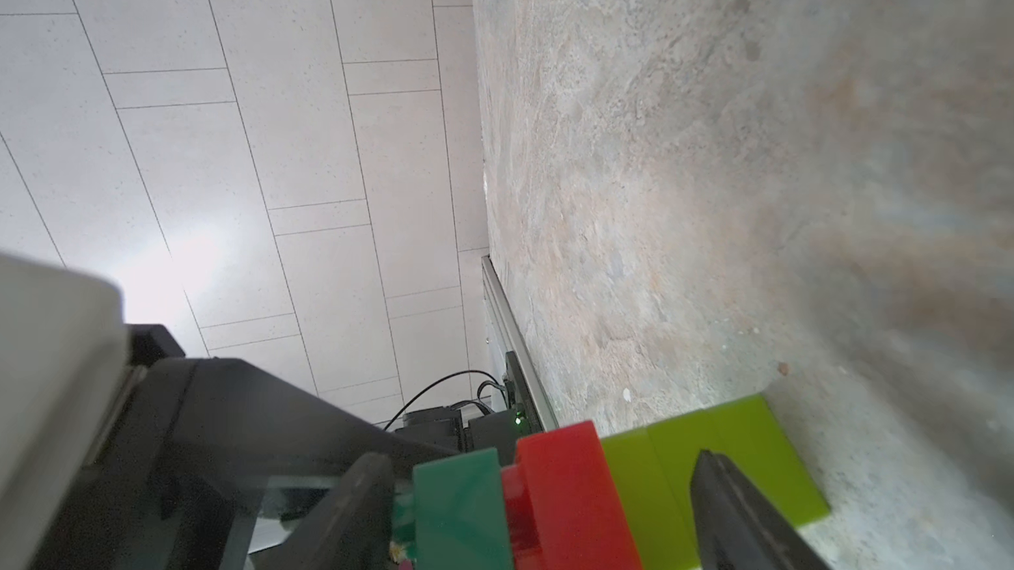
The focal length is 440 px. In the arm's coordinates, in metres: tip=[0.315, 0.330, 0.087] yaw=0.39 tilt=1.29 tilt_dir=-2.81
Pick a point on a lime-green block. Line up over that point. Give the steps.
Lime-green block: at (756, 444)
Where the gripper would land: (815, 400)
Error right in the image ≈ -0.006 m
Error up in the image ≈ -0.017 m
Image right, in the arm's axes = (cos(yaw), sin(yaw)) = (cos(0.39), sin(0.39)) = (0.925, 0.380)
Image up, in the arm's axes = (-sin(yaw), cos(yaw)) = (-0.380, 0.925)
Move = error right × image right + error up × image up = -0.006 × (0.925, 0.380) + (-0.017) × (-0.380, 0.925) = (0.001, -0.018) m
New position = tip + move = (0.315, 0.330) + (0.001, -0.018) = (0.316, 0.312) m
Distance to move = √(0.001² + (-0.018)²) = 0.018 m
Lined up already (within 0.02 m)? 0.018 < 0.02, so yes
